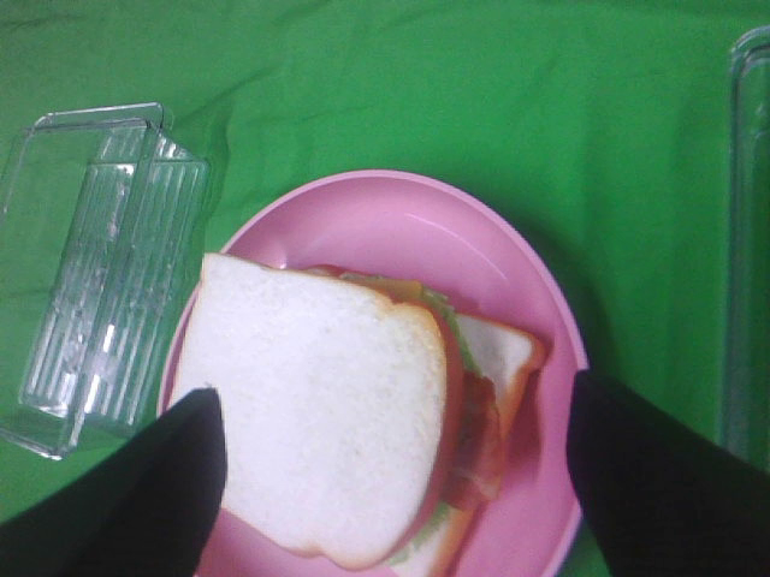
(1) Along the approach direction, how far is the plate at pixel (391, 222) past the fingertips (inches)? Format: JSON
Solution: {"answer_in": 6.9}
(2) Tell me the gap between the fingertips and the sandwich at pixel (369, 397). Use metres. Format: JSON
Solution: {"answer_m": 0.106}
